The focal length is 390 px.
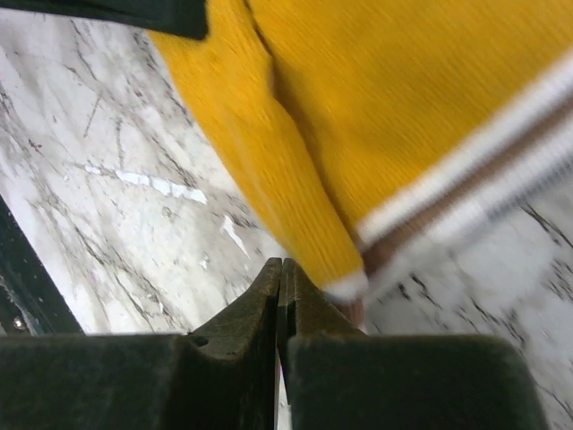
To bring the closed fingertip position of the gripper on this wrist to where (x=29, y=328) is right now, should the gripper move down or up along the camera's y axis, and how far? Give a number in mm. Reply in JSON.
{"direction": "down", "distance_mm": 71}

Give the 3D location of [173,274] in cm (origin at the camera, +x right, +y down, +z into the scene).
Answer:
(-5.7, 3.0, 19.9)

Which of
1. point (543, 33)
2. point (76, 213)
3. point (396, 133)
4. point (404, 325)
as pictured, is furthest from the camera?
point (76, 213)

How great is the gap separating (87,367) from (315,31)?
0.104 m

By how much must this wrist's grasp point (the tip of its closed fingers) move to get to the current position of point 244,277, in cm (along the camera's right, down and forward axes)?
(-1.8, 0.8, 2.1)

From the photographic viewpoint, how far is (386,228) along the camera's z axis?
119 mm

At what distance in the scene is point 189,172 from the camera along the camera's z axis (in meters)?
0.172

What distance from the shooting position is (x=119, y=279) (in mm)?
229

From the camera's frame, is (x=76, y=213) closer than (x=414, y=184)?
No

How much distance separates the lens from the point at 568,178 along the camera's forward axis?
3.76 inches

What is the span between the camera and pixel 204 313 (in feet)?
0.635

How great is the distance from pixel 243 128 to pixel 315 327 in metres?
0.068

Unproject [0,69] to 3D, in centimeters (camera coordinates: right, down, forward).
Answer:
(-17.0, -8.7, 23.7)

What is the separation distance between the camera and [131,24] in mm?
124

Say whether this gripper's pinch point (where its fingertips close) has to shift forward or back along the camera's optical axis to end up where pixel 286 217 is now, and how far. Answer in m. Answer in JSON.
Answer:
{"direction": "back", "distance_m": 0.030}

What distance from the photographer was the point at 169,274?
20.0 centimetres

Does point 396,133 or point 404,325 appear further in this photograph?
point 404,325

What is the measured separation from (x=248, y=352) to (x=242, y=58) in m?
0.091

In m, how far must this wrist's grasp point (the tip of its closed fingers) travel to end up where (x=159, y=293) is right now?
0.093

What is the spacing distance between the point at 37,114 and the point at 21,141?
30 mm

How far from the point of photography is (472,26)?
9.3 centimetres

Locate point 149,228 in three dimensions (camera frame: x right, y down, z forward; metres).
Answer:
(-0.069, 0.007, 0.199)

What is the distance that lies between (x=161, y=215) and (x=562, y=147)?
0.163 metres

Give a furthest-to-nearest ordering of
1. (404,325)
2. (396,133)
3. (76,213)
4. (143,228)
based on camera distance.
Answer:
(76,213)
(143,228)
(404,325)
(396,133)

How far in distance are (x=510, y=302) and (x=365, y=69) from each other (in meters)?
0.080

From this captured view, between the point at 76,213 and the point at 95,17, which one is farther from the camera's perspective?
the point at 76,213

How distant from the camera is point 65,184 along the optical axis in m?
0.232
